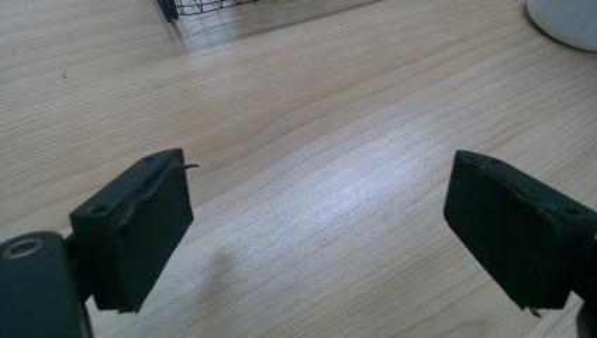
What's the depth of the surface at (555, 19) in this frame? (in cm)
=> 21.5 centimetres
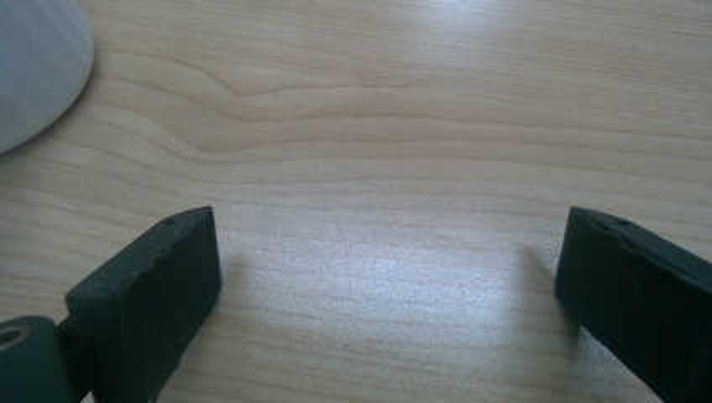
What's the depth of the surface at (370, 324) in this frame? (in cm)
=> 9.5 centimetres
